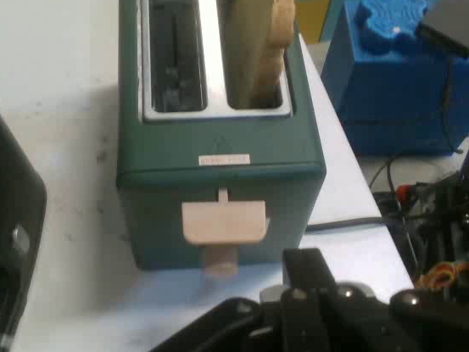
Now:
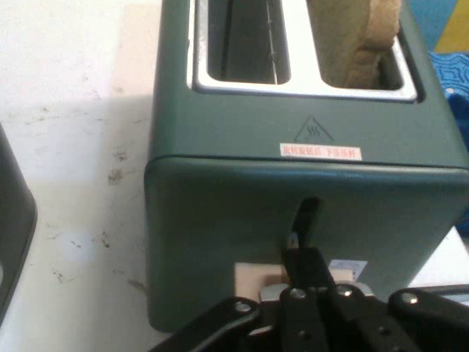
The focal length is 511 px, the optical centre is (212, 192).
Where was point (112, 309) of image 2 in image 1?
[109, 258]
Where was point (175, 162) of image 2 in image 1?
[133, 175]
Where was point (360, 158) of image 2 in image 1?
[248, 161]
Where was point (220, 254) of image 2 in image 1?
[173, 223]
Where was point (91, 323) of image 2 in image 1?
[95, 269]
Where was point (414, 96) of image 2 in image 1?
[289, 111]
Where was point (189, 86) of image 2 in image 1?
[140, 118]
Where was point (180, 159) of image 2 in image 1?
[136, 173]
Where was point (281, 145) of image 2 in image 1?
[199, 157]
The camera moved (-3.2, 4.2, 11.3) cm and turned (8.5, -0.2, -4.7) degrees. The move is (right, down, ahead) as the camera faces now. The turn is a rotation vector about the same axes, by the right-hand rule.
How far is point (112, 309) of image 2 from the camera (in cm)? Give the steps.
In image 1: (109, 258)
Lens distortion: small
Corrected for the turn = (109, 258) rotated by (-8.5, 0.2, 4.7) degrees = (99, 328)
Parallax in y = 328 - 309 = 19 px
Pixels from centre = 328 - 192 = 136 px
Depth = (focal length * move down - pixels from centre * move ahead) / parallax = (511 * 4.2 - 136 * 11.3) / 19 = (2146.2 - 1536.8) / 19 = 609.4 / 19 = 32.1 cm
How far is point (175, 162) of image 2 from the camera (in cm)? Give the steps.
In image 1: (133, 175)
Lens distortion: small
Corrected for the turn = (133, 175) rotated by (-8.5, 0.2, 4.7) degrees = (133, 245)
Parallax in y = 245 - 162 = 83 px
Pixels from centre = 245 - 192 = 53 px
Depth = (focal length * move down - pixels from centre * move ahead) / parallax = (511 * 4.2 - 53 * 11.3) / 83 = (2146.2 - 598.9) / 83 = 1547.3 / 83 = 18.6 cm
